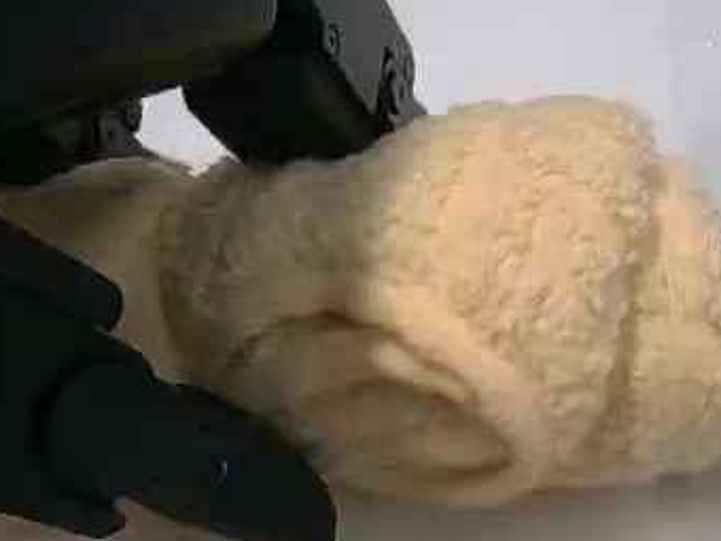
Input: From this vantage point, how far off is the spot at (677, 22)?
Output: Approximately 21.3 cm.
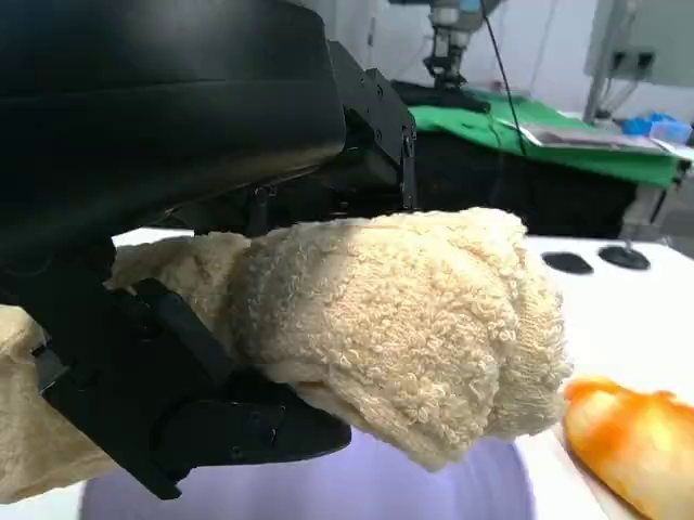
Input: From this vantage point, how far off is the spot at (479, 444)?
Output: Approximately 23.0 cm.
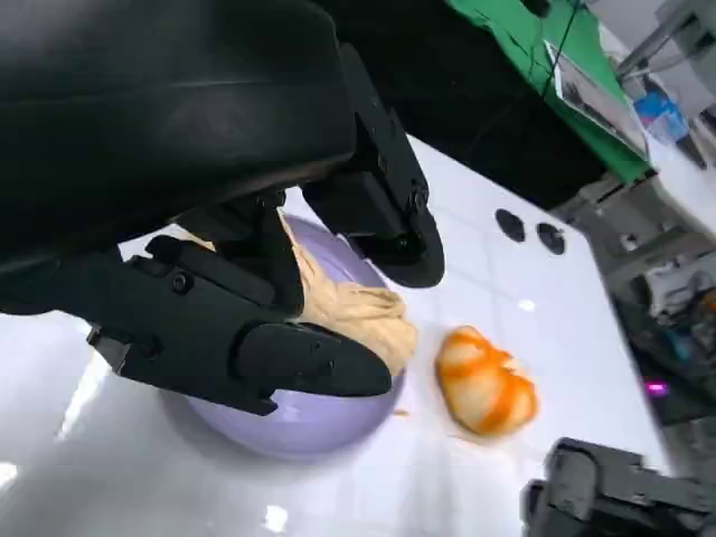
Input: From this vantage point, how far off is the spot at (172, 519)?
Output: Approximately 24.8 cm.
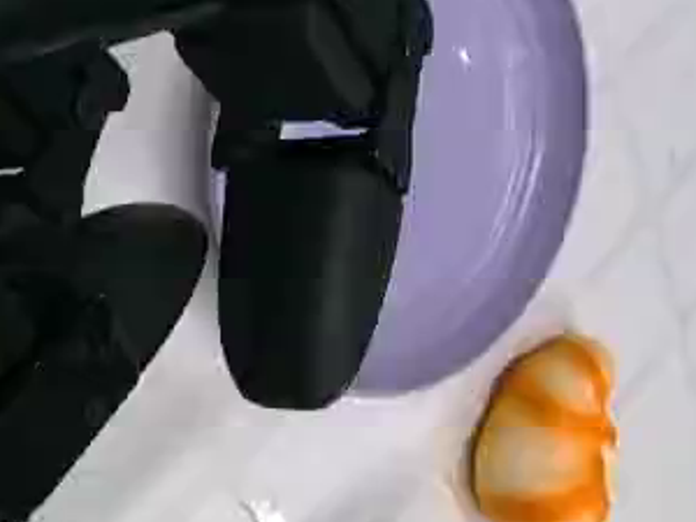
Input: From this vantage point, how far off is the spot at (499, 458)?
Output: Approximately 43.7 cm.
